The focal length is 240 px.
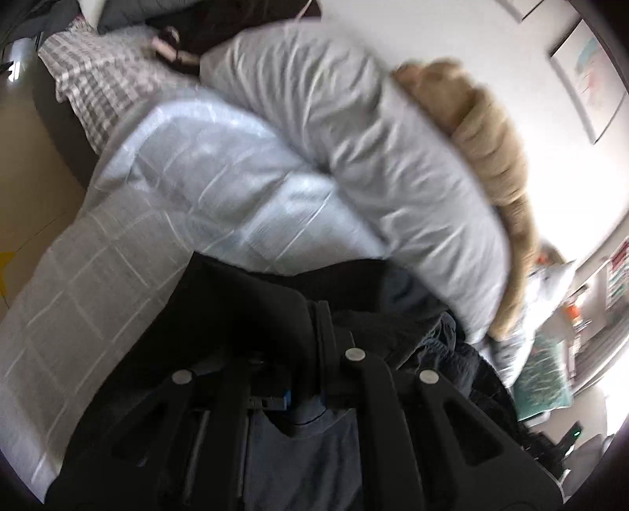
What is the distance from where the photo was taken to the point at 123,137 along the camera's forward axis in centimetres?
23.6

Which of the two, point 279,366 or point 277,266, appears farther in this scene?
point 277,266

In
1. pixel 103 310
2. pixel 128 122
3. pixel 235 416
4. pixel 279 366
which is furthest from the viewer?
pixel 128 122

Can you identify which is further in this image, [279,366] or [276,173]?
[276,173]

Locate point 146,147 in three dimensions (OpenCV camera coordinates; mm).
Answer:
(-213, -140, 249)

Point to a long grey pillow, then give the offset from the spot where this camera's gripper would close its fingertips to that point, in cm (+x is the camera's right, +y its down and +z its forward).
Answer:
(374, 149), offset (10.5, -19.4, 21.4)

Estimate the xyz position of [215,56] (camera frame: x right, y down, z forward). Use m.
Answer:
(-0.170, -0.363, 0.316)

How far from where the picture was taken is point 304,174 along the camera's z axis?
1.122 feet

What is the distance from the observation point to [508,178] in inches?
13.08

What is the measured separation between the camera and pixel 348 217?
0.377m

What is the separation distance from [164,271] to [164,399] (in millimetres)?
170

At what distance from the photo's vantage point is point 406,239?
38.1 centimetres

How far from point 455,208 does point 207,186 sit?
0.377 metres

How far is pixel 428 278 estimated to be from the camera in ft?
1.287

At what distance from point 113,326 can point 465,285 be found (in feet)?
1.672

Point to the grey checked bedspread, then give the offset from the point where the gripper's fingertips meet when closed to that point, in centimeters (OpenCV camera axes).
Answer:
(165, 197), offset (-16.8, -10.0, 11.9)

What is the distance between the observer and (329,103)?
0.335m

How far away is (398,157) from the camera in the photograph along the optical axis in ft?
1.116

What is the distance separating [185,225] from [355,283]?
0.660 feet

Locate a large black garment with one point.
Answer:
[252, 307]
